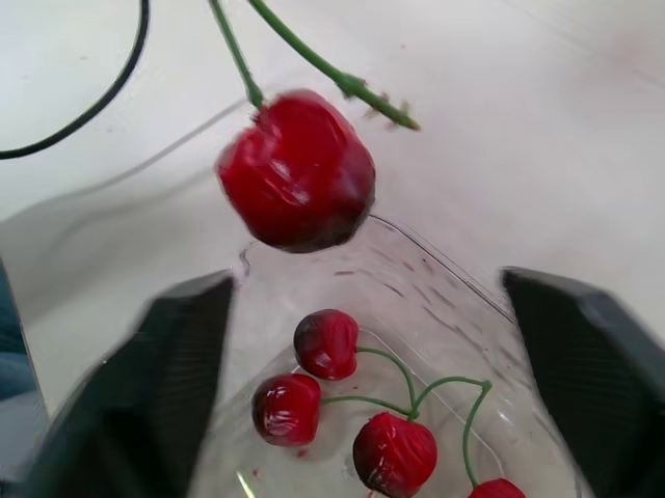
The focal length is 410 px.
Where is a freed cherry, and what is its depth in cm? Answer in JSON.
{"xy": [326, 334], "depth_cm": 18.3}
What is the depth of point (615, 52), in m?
0.252
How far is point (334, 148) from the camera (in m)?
0.086
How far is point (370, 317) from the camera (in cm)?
20.2
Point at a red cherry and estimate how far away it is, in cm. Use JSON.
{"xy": [393, 448], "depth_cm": 15.6}
